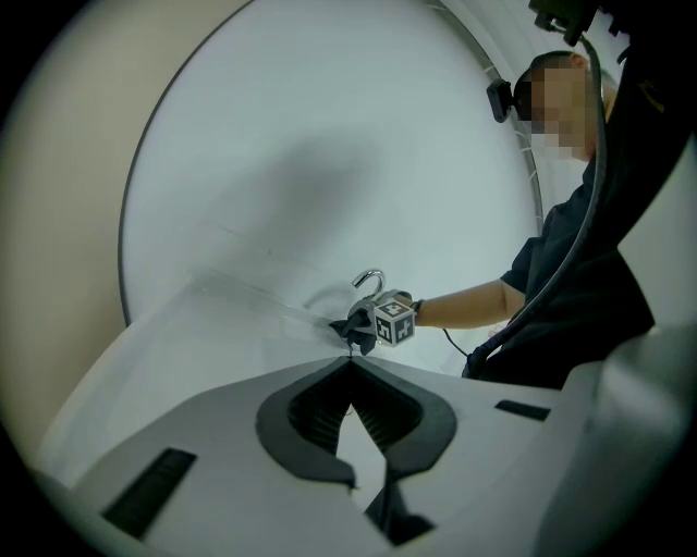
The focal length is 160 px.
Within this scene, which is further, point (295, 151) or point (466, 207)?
point (466, 207)

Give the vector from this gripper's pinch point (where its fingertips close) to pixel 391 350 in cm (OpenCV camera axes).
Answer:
(17.6, 27.7, 55.9)

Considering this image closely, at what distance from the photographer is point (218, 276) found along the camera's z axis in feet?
1.24

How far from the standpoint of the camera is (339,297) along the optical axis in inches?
21.79

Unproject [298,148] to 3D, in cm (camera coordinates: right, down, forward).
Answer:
(-13.4, -34.0, 36.7)

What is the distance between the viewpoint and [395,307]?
13.78 inches

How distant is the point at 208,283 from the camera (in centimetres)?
35.3

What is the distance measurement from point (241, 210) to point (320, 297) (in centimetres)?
34.4

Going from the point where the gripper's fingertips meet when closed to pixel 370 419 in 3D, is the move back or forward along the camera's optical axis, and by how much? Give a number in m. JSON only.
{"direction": "back", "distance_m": 0.029}

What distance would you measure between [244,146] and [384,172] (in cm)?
41.6

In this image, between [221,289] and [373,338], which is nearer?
[221,289]

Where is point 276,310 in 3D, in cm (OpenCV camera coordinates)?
(-21.5, 10.4, 45.5)

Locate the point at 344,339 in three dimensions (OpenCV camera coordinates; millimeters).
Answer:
(-16, 224, 545)

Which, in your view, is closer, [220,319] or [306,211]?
[220,319]

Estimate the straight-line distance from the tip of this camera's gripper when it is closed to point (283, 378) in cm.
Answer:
5.5

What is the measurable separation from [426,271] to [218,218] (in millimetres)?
760

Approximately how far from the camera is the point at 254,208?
376 mm

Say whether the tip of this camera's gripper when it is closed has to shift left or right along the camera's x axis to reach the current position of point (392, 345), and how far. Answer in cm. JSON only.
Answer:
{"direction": "right", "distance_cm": 8.2}

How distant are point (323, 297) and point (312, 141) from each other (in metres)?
0.47

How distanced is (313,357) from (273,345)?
0.12 metres

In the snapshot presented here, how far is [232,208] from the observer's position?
1.158 feet

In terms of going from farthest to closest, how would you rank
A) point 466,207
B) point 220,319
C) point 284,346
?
point 466,207
point 284,346
point 220,319

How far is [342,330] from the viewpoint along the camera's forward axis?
0.48 metres

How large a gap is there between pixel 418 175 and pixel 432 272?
412mm

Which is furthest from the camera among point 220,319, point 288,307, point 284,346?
point 288,307

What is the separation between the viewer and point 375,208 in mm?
503

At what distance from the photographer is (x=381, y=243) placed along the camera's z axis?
55.1 cm
